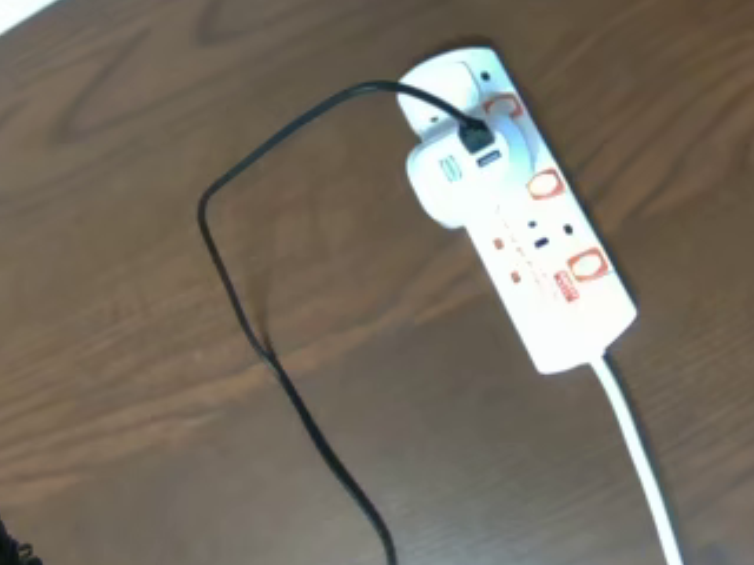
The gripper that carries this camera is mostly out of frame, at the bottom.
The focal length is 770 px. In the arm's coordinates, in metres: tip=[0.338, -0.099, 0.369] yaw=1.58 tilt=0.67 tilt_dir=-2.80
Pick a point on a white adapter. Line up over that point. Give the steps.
White adapter: pixel (488, 187)
Where the gripper would land: (534, 446)
Error right in the picture ≈ -0.017 m
Error up in the picture ≈ 0.143 m
Picture right, in the arm's axes = (cos(yaw), sin(yaw)) = (cos(1.58), sin(1.58)) = (-0.009, 1.000)
Picture up, in the arm's axes = (-sin(yaw), cos(yaw)) = (-1.000, -0.009)
Move = error right × picture right + error up × picture up = -0.017 × (-0.009, 1.000) + 0.143 × (-1.000, -0.009) = (-0.143, -0.018) m
New position = tip + move = (0.338, -0.099) + (-0.143, -0.018) = (0.195, -0.117) m
Distance to move = √((-0.143)² + (-0.018)²) = 0.144 m
Lined up before the move (within 0.02 m)? 0.144 ≥ 0.02, so no
